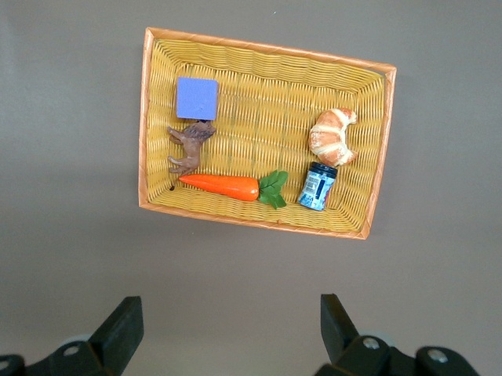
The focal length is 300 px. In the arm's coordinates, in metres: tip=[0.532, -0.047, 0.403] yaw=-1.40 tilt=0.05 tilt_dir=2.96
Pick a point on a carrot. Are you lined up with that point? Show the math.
Carrot: pixel (245, 188)
Where the gripper would land: (247, 189)
Offset right in the image ≈ -0.005 m
Offset up in the image ≈ 0.002 m
Image right, in the arm's axes = (cos(yaw), sin(yaw)) = (cos(-1.40), sin(-1.40)) = (0.170, -0.985)
Image up, in the arm's axes = (-sin(yaw), cos(yaw)) = (0.985, 0.170)
Move = offset right × image right + offset up × image up = -0.005 × (0.170, -0.985) + 0.002 × (0.985, 0.170) = (0.001, 0.005) m
Target = tip + move = (0.532, -0.047) + (0.001, 0.005) = (0.533, -0.042) m
Distance to move = √(0.001² + 0.005²) = 0.005 m
Lined up (within 0.02 m)? 0.005 < 0.02, so yes
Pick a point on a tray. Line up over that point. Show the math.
Tray: pixel (276, 89)
Where the gripper would land: (247, 189)
Offset right in the image ≈ 0.051 m
Offset up in the image ≈ 0.172 m
Image right, in the arm's axes = (cos(yaw), sin(yaw)) = (cos(-1.40), sin(-1.40)) = (0.170, -0.985)
Image up, in the arm's axes = (-sin(yaw), cos(yaw)) = (0.985, 0.170)
Move = offset right × image right + offset up × image up = 0.051 × (0.170, -0.985) + 0.172 × (0.985, 0.170) = (0.178, -0.021) m
Target = tip + move = (0.532, -0.047) + (0.178, -0.021) = (0.710, -0.068) m
Distance to move = √(0.178² + (-0.021)²) = 0.179 m
Lined up before the move (within 0.02 m)? 0.179 ≥ 0.02, so no
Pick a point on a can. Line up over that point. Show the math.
Can: pixel (321, 175)
Where the gripper would land: (247, 189)
Offset right in the image ≈ 0.125 m
Offset up in the image ≈ 0.024 m
Image right, in the arm's axes = (cos(yaw), sin(yaw)) = (cos(-1.40), sin(-1.40)) = (0.170, -0.985)
Image up, in the arm's axes = (-sin(yaw), cos(yaw)) = (0.985, 0.170)
Move = offset right × image right + offset up × image up = 0.125 × (0.170, -0.985) + 0.024 × (0.985, 0.170) = (0.045, -0.119) m
Target = tip + move = (0.532, -0.047) + (0.045, -0.119) = (0.577, -0.166) m
Distance to move = √(0.045² + (-0.119)²) = 0.127 m
Lined up before the move (within 0.02 m)? 0.127 ≥ 0.02, so no
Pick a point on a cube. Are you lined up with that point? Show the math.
Cube: pixel (198, 93)
Where the gripper would land: (247, 189)
Offset right in the image ≈ -0.073 m
Offset up in the image ≈ 0.157 m
Image right, in the arm's axes = (cos(yaw), sin(yaw)) = (cos(-1.40), sin(-1.40)) = (0.170, -0.985)
Image up, in the arm's axes = (-sin(yaw), cos(yaw)) = (0.985, 0.170)
Move = offset right × image right + offset up × image up = -0.073 × (0.170, -0.985) + 0.157 × (0.985, 0.170) = (0.142, 0.099) m
Target = tip + move = (0.532, -0.047) + (0.142, 0.099) = (0.674, 0.052) m
Distance to move = √(0.142² + 0.099²) = 0.173 m
Lined up (within 0.02 m)? 0.173 ≥ 0.02, so no
